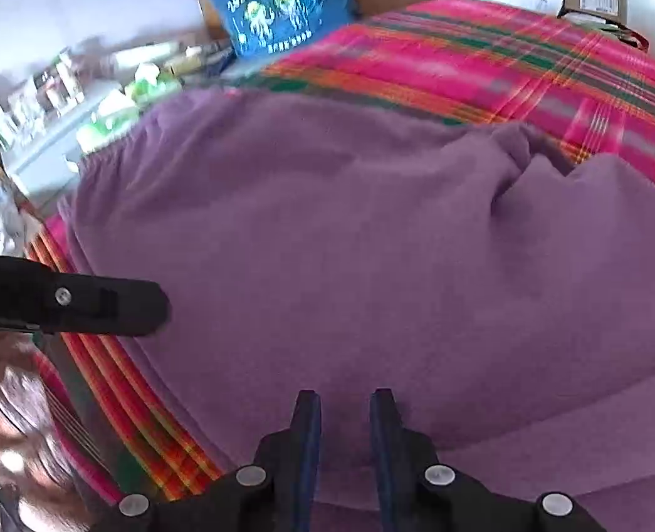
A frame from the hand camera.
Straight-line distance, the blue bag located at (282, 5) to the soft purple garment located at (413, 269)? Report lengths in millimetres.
757 millimetres
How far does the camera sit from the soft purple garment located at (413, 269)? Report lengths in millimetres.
156 millimetres
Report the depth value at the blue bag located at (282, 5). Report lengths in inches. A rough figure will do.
26 inches
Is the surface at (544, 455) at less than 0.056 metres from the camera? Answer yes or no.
No
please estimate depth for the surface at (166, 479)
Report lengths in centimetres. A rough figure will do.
13 centimetres
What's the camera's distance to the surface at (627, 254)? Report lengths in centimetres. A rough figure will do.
13 centimetres
